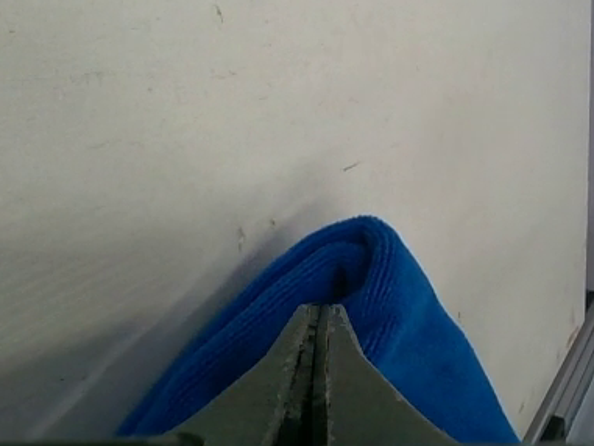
Is pixel (234, 31) less than 120 millimetres from the camera? True or false?
False.
Guess how far pixel (293, 259) is from the lens. (Unit: millimetres) No need to be exact. Spell it out.
One hundred eighty-two millimetres.
Has pixel (312, 55) got more than 500 millimetres of space between it and the camera? True or false?
False.
How far away does pixel (56, 130) sit from the point where this was shot in millimetres? No need to be exact. Spell it out.
One hundred thirty-five millimetres.
Estimate the camera's range to pixel (251, 258). (Unit: millimetres) No need to be exact. Spell it out.
One hundred eighty-nine millimetres.
Estimate the distance between the camera and pixel (125, 378). (Unit: millimetres) No need to be exact. Spell it out.
One hundred fifty-seven millimetres.
For this image, determine the depth of pixel (505, 41). (Unit: millimetres) No need to be exact. Spell it out.
Three hundred forty-three millimetres.
